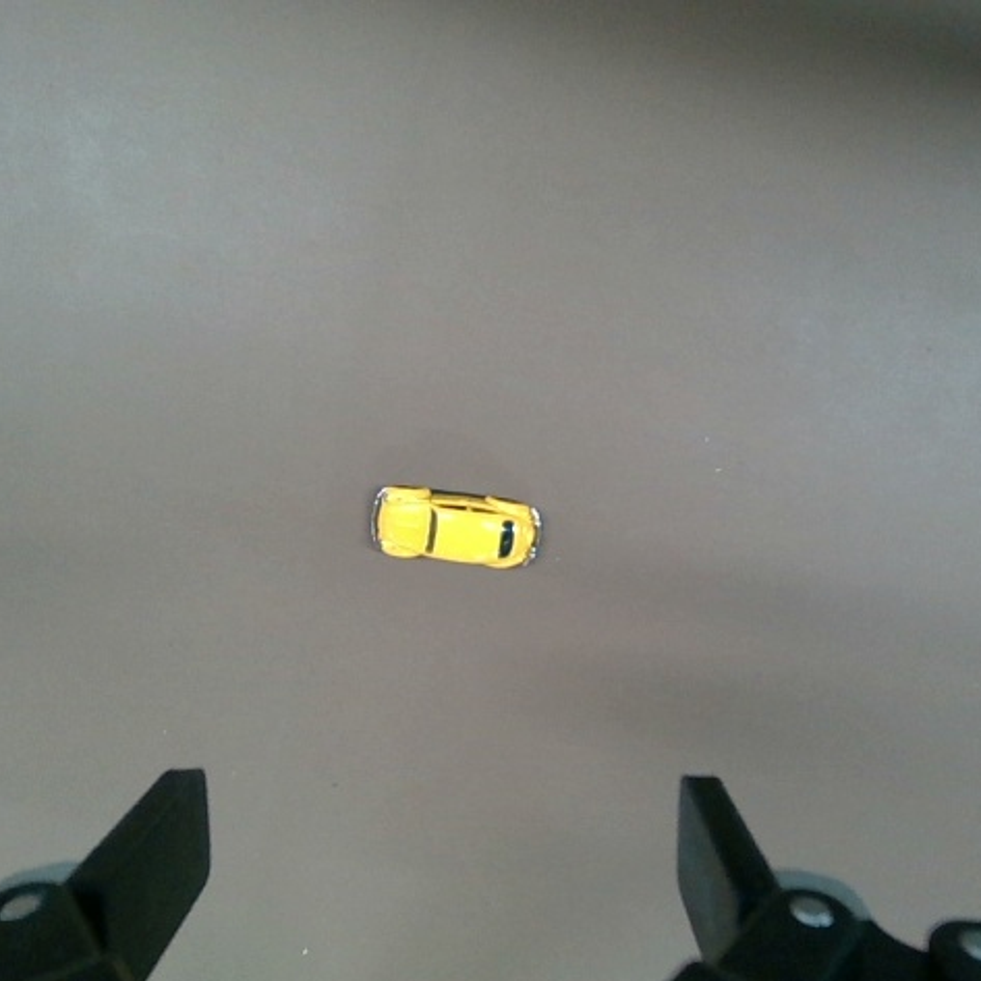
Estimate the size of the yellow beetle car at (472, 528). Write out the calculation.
Physical size ≈ 11.5 cm
Opposite edges: (371, 518), (540, 536)
Apparent size = √((540 - 371)² + (536 - 518)²) = 170 px
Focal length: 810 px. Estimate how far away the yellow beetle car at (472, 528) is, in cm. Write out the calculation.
Distance = focal length × physical size / apparent size = 810 × 11.5 / 170 = 54.8 cm
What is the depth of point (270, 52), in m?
0.504
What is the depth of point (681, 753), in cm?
59.8
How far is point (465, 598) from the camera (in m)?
0.572
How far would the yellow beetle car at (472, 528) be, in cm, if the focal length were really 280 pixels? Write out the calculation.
Distance = focal length × physical size / apparent size = 280 × 11.5 / 170 = 18.9 cm
